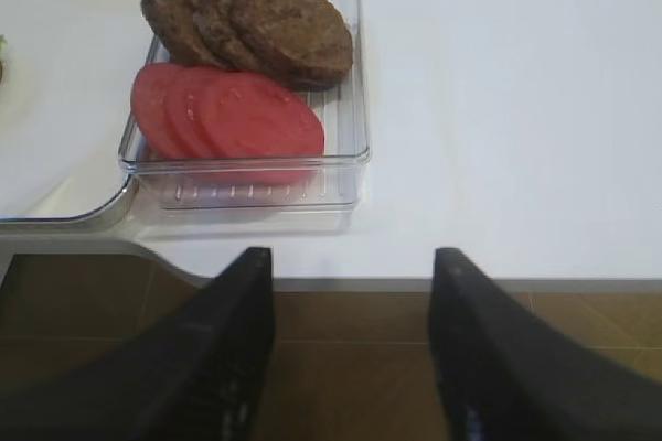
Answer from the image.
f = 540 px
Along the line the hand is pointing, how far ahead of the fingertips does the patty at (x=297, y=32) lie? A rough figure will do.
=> Estimated 27 cm.
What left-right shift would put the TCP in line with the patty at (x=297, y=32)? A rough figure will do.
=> It's 4 cm to the left.
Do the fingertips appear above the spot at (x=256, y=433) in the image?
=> Yes.
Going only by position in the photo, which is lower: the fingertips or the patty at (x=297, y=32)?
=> In the photo, the fingertips appear lower than the patty at (x=297, y=32).
